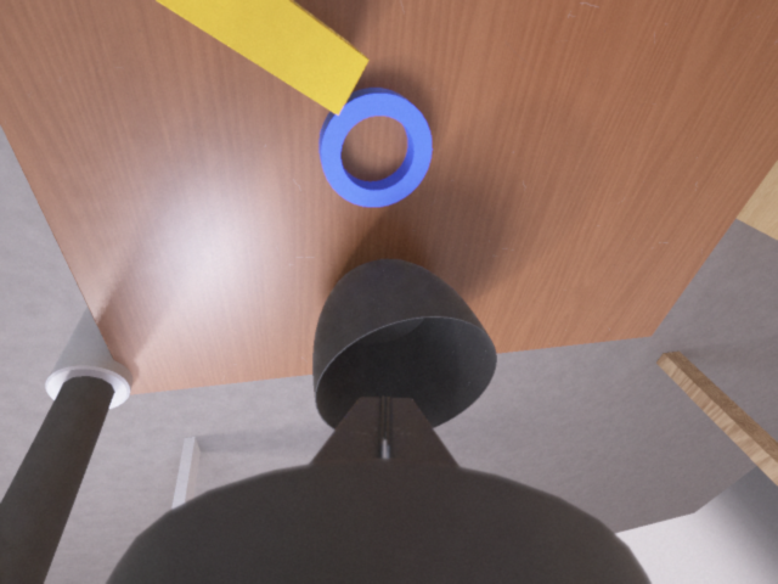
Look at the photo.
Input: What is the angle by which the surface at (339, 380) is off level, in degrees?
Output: 79°.
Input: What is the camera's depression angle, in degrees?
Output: 49°.
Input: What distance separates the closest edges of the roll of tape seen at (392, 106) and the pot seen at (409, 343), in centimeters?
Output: 7.2 cm.
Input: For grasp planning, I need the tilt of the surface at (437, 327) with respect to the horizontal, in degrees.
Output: 69°.
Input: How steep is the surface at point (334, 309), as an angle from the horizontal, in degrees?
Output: 81°.
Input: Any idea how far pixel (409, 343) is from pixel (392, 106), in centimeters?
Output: 34.0 cm.
